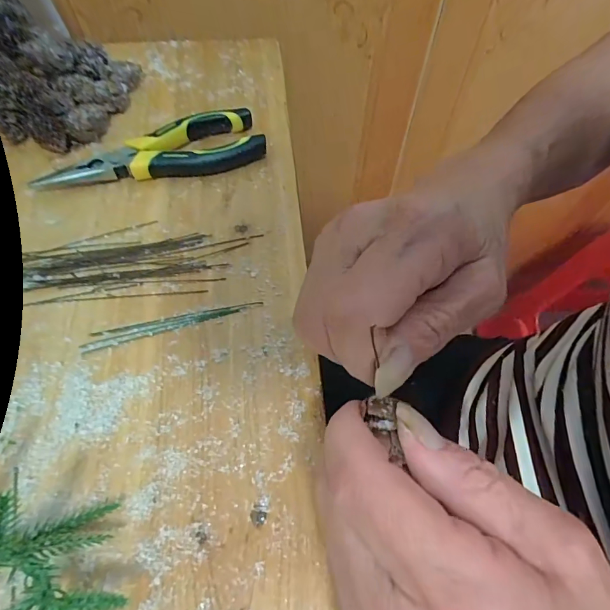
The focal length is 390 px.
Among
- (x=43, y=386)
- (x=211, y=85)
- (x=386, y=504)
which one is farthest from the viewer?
(x=211, y=85)

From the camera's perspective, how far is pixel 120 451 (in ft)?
0.622

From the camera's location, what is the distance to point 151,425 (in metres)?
0.196

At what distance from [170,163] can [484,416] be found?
0.941 feet

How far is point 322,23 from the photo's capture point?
0.442 m

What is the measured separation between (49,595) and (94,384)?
0.091 meters

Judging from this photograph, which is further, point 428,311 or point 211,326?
point 211,326

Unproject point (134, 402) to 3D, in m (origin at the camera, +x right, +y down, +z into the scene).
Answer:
(-0.088, 0.050, 0.202)

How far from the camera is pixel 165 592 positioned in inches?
6.37

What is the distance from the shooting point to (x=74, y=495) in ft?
0.589

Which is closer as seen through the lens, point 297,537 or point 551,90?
point 297,537

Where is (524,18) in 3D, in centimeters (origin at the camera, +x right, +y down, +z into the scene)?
(26.0, -33.8, 46.4)

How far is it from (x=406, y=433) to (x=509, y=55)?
56.2 cm

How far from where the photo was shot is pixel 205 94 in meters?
0.340

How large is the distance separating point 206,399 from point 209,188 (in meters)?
0.156

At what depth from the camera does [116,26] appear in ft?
1.392

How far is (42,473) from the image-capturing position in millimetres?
183

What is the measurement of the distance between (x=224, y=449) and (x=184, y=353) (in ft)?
0.187

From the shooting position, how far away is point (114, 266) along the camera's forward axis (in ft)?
0.797

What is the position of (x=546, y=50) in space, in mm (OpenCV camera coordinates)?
(309, -326, 504)

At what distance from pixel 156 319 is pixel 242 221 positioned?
88 mm

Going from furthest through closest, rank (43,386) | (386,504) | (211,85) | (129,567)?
(211,85) → (43,386) → (129,567) → (386,504)
